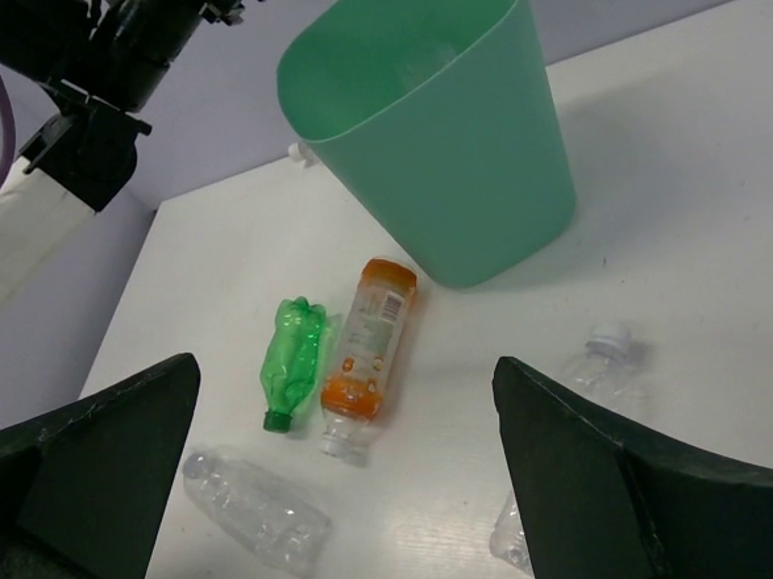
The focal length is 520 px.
Prompt: Moving from the white cap at (613, 337) to the orange-ended bottle at (356, 383), does the horizontal pixel coordinate increase?
Response: No.

Prompt: Turn the photo upside down with a half-turn. Is the orange-ended bottle at (356, 383) then to the left or right of the white cap at (613, 337)?
Response: Right.

